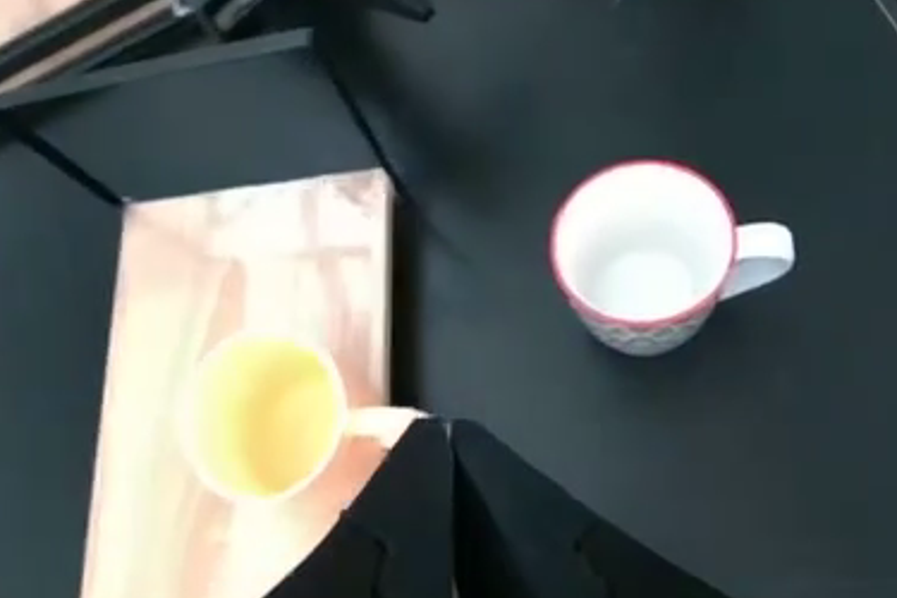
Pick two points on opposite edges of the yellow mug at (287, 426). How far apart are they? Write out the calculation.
Real size ≈ 8.1 cm
Edges: (242, 500), (332, 356)
Size in pixels = √((332 - 242)² + (500 - 356)²) = 170 px
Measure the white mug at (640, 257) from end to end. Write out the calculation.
Real size ≈ 8.6 cm
Edges: (573, 304), (725, 200)
Size in pixels = √((725 - 573)² + (304 - 200)²) = 184 px
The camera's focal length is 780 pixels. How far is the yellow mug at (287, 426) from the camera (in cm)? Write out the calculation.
Depth = focal length · real size / size in pixels = 780 · 8.1 / 170 = 37.2 cm
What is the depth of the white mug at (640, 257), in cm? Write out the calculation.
Depth = focal length · real size / size in pixels = 780 · 8.6 / 184 = 36.5 cm
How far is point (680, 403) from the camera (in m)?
0.44
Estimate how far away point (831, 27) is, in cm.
47.7
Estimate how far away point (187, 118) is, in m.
0.47
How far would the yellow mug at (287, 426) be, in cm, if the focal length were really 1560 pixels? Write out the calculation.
Depth = focal length · real size / size in pixels = 1560 · 8.1 / 170 = 74.3 cm
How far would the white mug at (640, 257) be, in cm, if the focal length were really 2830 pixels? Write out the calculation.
Depth = focal length · real size / size in pixels = 2830 · 8.6 / 184 = 132.3 cm
